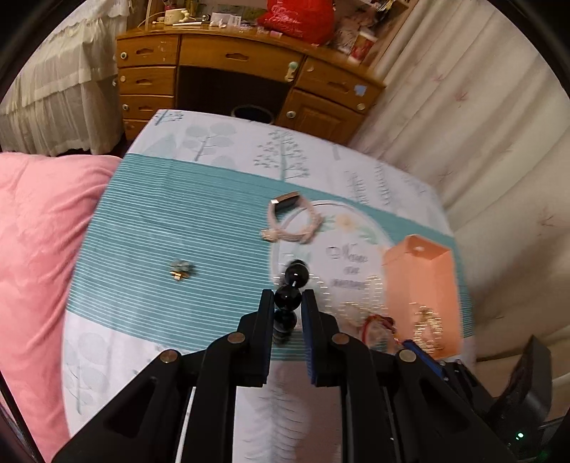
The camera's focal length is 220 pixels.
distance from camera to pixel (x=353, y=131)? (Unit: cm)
88 centimetres
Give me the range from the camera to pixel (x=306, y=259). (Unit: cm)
26 centimetres
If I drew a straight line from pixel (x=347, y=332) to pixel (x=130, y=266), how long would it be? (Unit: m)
0.25 metres
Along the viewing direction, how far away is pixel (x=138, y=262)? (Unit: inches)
8 inches
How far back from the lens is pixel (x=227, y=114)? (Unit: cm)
108 centimetres
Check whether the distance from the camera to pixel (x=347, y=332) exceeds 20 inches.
no
